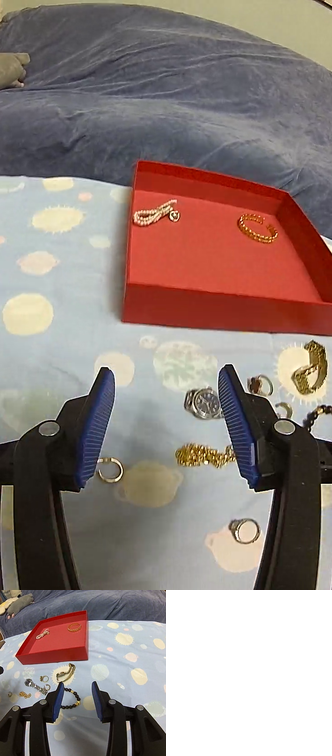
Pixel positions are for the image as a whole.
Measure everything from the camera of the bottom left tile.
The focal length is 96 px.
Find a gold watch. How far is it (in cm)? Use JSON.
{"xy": [65, 674], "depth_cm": 24.5}
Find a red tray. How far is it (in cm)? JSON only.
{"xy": [54, 656], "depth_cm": 25.7}
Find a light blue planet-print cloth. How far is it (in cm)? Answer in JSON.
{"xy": [139, 659], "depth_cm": 22.3}
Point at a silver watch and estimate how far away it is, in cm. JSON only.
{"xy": [35, 686], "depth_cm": 23.6}
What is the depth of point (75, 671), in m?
0.245
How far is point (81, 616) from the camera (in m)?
0.396
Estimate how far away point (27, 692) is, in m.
0.229
